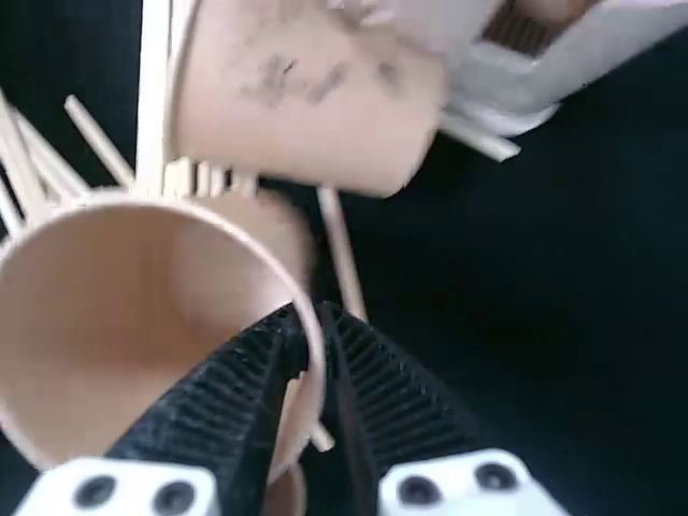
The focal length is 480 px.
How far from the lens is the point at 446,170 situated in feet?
0.710

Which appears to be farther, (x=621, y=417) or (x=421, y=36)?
(x=621, y=417)

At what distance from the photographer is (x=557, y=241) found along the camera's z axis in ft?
0.722

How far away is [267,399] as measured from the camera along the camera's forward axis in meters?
0.101

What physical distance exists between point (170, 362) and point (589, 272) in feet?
0.602

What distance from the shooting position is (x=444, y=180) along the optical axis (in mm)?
217

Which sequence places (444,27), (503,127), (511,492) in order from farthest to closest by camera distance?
(503,127), (444,27), (511,492)

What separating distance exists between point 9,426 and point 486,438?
0.421 feet

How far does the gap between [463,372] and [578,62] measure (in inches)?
5.27

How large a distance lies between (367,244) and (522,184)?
75 mm

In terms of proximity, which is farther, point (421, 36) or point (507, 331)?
point (507, 331)

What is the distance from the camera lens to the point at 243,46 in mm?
140

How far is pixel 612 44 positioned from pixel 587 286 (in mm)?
119

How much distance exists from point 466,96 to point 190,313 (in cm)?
14.4

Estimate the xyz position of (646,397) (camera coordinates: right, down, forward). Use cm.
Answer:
(13.5, 6.4, 22.5)

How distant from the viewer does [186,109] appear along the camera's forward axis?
142mm

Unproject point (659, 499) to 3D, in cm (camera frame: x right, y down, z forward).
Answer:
(14.3, 11.3, 22.7)

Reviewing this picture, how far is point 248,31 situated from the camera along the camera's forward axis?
14.0 centimetres

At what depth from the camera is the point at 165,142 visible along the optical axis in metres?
0.149

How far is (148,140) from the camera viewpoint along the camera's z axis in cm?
20.7

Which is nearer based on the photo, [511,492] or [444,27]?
[511,492]

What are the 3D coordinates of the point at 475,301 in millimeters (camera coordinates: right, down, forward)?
(55, 20, 220)

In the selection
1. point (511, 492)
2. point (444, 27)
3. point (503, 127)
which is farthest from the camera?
point (503, 127)
